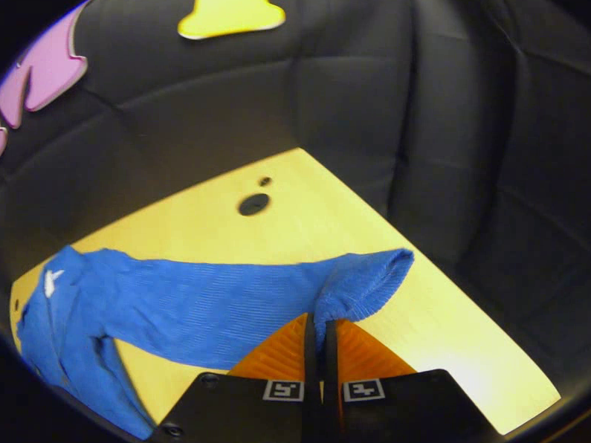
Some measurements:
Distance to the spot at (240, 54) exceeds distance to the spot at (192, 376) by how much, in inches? 4.3
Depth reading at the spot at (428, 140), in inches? 17.1
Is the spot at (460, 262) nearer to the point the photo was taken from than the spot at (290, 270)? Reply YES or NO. NO
